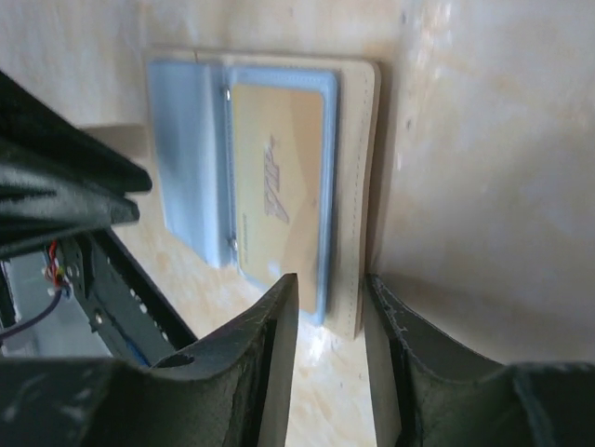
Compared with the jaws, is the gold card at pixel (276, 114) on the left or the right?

left

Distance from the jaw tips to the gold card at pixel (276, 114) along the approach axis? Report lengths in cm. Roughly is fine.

5 centimeters

